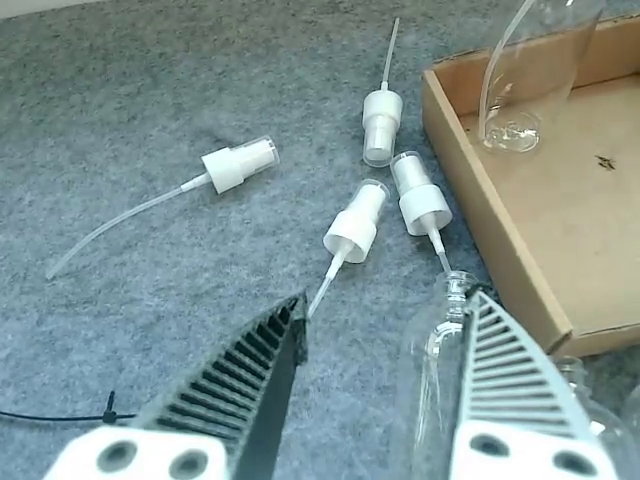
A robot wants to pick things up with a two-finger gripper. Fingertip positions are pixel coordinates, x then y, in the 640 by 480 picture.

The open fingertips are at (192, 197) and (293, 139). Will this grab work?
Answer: Yes

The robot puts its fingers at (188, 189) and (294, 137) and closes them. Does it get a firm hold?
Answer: Yes

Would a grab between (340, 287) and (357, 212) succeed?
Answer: No

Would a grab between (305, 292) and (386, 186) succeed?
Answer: No

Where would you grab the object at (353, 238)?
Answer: [[311, 234], [389, 263]]

